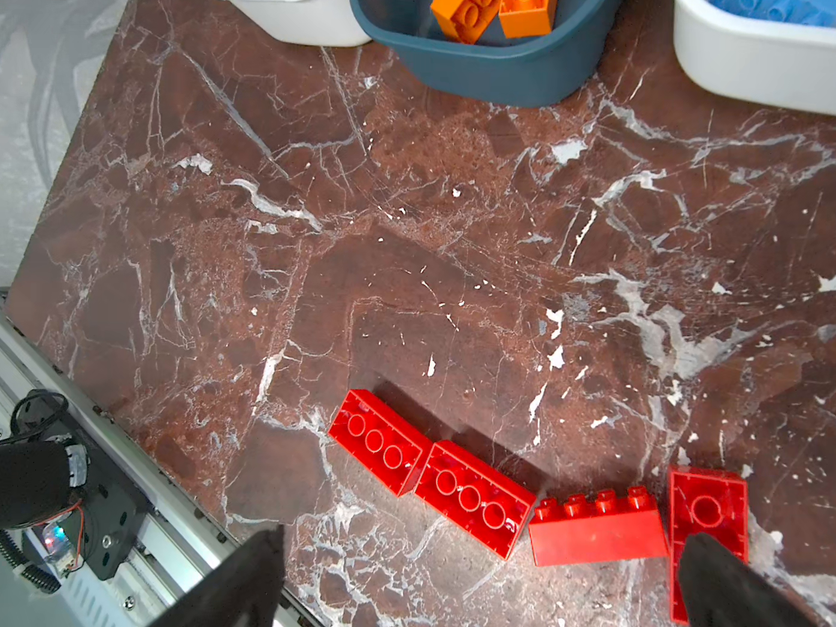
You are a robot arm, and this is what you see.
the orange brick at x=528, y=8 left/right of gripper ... right
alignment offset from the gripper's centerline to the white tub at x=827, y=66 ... 15.5 cm to the right and 10.0 cm up
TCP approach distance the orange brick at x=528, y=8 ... 25.3 cm
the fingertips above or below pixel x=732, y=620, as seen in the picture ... above
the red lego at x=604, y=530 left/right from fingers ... 6.4 cm to the right
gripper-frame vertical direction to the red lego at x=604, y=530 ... down
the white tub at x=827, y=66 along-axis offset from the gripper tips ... 14.0 cm
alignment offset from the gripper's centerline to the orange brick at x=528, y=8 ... 3.8 cm to the right and 13.7 cm up
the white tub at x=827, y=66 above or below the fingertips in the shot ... above
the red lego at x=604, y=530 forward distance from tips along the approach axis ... 6.9 cm
